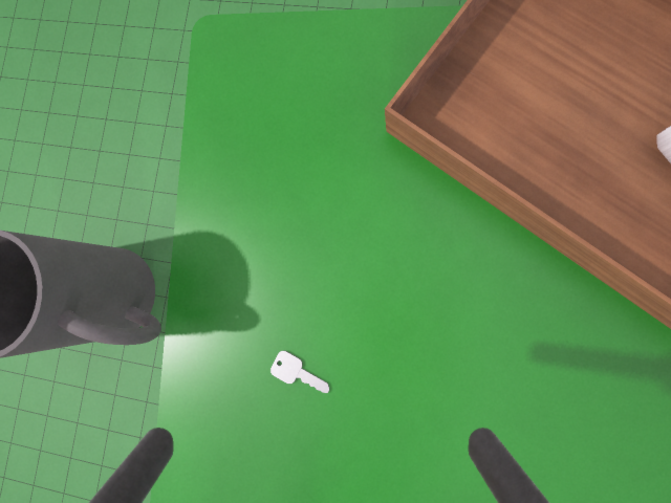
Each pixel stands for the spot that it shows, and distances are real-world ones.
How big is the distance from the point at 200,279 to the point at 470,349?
20.5 centimetres

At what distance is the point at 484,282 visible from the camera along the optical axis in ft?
0.999

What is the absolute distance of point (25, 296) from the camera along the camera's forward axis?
302 millimetres

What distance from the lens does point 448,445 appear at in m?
0.299

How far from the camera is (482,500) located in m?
0.293

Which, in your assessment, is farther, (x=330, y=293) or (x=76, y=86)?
(x=76, y=86)

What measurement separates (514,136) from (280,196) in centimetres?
17.4

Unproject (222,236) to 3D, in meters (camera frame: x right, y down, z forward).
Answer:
(-0.087, -0.012, 0.335)

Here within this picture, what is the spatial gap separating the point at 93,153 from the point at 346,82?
0.214 meters

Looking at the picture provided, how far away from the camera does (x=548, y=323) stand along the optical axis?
0.972 ft

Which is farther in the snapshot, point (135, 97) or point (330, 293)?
point (135, 97)

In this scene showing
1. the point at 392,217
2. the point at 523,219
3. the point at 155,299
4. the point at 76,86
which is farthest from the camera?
the point at 76,86

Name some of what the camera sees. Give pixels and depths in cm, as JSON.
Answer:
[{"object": "key", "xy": [296, 371], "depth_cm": 31.5}, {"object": "mug", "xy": [71, 293], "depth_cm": 25.3}, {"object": "tray", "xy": [558, 128], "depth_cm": 30.3}]

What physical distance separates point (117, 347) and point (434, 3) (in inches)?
14.06

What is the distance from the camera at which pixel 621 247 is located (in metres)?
0.291

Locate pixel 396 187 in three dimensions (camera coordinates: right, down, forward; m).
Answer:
(0.045, -0.047, 0.319)

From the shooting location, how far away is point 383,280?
0.315m

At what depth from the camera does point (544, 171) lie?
30.2cm
